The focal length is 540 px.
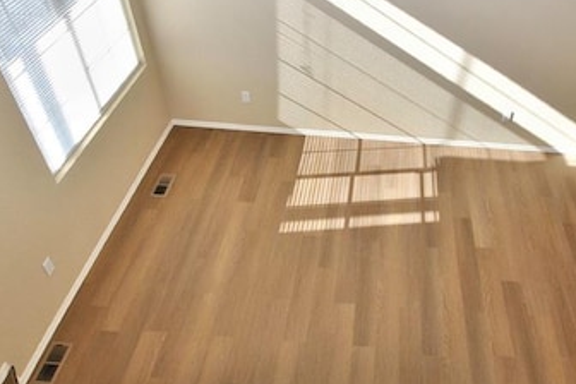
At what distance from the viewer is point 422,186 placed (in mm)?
4642

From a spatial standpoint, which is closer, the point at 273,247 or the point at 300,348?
the point at 300,348

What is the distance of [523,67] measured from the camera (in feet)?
14.1

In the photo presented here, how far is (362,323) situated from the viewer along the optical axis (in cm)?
366

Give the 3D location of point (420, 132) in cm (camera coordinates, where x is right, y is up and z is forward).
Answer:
(128, 57, 499)

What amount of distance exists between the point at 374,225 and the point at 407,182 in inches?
24.5

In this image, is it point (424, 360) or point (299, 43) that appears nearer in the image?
point (424, 360)

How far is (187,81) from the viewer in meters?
5.17

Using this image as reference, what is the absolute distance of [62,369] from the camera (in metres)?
3.64

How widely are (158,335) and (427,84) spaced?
2.94 m

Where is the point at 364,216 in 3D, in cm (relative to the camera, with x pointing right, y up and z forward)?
(65, -20, 441)

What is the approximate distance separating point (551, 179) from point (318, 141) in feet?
7.25

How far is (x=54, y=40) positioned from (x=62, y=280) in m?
1.60

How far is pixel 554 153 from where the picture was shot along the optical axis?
15.8 ft

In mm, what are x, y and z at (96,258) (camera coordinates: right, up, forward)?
(-1401, -491, 4320)

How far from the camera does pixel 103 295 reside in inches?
160

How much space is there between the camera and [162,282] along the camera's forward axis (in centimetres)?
411

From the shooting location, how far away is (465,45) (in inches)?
169

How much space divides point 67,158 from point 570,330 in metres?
3.65

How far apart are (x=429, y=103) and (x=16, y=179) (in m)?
3.23

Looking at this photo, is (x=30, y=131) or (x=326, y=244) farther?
(x=326, y=244)
